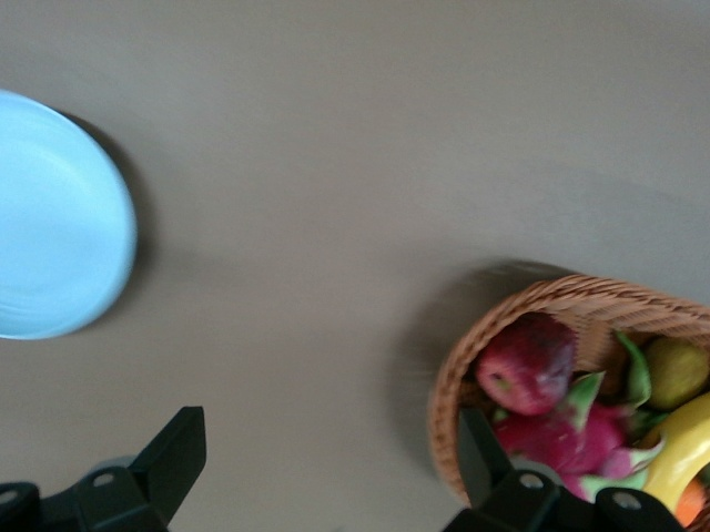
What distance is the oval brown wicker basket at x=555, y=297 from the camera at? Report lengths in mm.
About 342 millimetres from the camera.
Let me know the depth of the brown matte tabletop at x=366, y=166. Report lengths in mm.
It's about 376 millimetres away.
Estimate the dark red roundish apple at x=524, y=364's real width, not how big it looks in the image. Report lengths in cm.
Best guess: 7.1 centimetres.
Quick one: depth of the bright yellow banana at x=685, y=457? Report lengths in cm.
Roughly 35.5 centimetres from the viewpoint.
